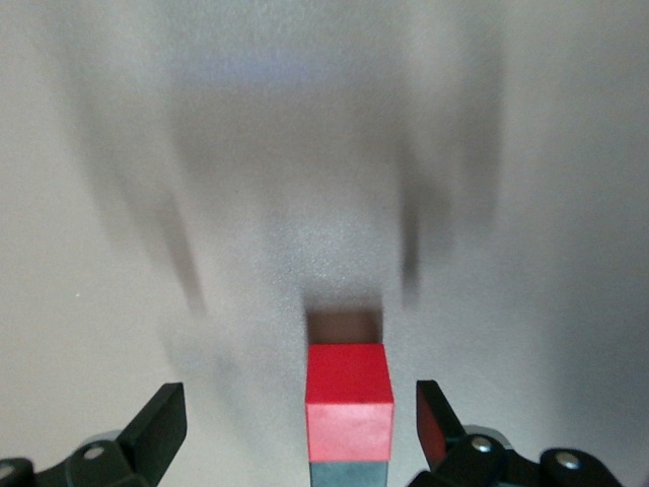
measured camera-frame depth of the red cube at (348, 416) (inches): 5.9
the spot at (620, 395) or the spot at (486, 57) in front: spot at (486, 57)
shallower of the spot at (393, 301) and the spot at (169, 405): spot at (169, 405)
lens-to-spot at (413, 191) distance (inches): 6.0
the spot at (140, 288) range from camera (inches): 6.6
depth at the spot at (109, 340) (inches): 7.1
